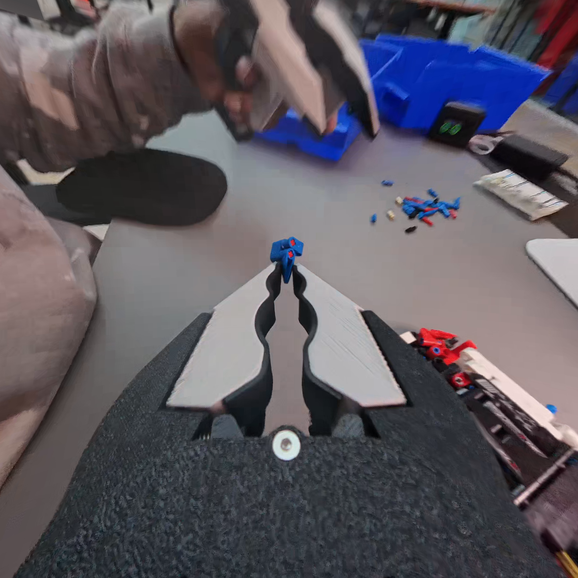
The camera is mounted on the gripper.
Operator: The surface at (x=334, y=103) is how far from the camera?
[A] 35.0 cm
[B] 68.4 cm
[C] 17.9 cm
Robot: [C]
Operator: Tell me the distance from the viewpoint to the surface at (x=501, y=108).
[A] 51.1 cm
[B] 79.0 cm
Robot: [A]
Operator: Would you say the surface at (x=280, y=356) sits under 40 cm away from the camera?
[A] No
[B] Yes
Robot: [B]
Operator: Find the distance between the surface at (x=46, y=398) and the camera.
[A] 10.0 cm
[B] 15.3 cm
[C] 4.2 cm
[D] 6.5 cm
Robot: [B]
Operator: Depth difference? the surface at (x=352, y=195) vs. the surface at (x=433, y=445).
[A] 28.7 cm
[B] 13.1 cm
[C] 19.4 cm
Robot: [A]
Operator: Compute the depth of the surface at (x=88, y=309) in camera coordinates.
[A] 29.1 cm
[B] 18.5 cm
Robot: [B]
